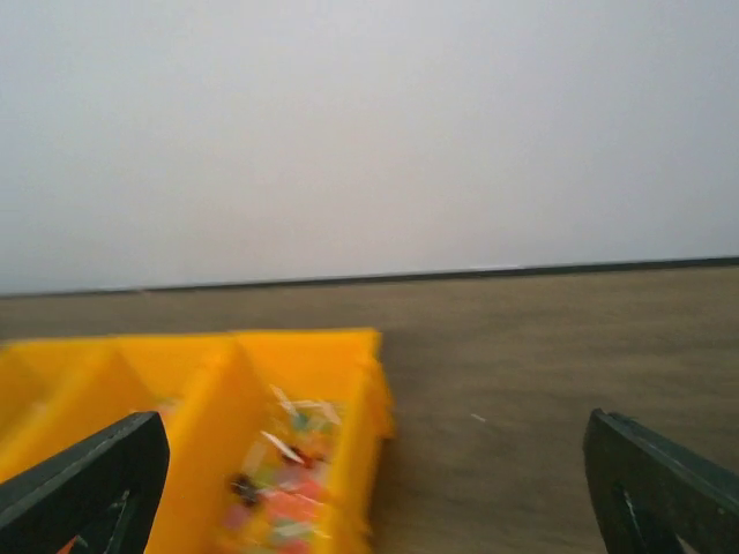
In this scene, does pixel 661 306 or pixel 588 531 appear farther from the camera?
pixel 661 306

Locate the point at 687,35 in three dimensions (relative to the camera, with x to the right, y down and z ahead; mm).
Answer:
(241, -182, 336)

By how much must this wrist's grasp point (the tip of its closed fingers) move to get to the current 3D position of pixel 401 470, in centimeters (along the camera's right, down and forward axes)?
(2.2, 10.0, 21.7)

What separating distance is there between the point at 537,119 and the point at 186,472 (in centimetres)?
38.8

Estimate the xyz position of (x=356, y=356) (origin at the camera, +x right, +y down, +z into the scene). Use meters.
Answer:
(-0.008, 0.058, 0.331)

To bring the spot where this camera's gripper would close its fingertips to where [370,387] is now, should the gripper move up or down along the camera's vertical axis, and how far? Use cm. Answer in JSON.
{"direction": "down", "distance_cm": 3.9}

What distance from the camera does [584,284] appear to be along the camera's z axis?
413 mm

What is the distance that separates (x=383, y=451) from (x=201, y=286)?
14.01 inches

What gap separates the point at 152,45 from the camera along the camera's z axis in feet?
1.43

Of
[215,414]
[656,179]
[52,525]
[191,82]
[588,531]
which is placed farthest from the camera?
[191,82]

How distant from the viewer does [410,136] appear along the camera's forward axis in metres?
0.43

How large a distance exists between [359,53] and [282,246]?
0.25 metres

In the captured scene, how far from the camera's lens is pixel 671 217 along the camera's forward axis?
1.391 feet

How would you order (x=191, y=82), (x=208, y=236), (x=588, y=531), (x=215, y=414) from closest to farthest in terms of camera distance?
1. (x=588, y=531)
2. (x=215, y=414)
3. (x=191, y=82)
4. (x=208, y=236)

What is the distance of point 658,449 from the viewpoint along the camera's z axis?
2.89 inches

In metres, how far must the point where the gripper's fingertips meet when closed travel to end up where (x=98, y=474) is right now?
0.05

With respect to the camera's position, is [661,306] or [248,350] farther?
[661,306]

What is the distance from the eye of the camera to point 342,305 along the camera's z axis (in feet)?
1.56

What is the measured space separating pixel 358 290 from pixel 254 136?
0.642 feet

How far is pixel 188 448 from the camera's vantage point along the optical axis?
27.5 centimetres

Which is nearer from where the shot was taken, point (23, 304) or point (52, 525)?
point (52, 525)

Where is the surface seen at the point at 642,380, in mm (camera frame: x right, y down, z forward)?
(198, 74, 321)

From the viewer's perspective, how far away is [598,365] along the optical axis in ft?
1.12

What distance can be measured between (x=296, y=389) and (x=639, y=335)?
27.7cm

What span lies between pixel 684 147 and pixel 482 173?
0.560ft

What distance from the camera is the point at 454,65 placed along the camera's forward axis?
0.39 m

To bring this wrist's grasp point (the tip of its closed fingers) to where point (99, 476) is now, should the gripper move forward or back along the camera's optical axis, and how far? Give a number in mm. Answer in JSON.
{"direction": "back", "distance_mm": 21}
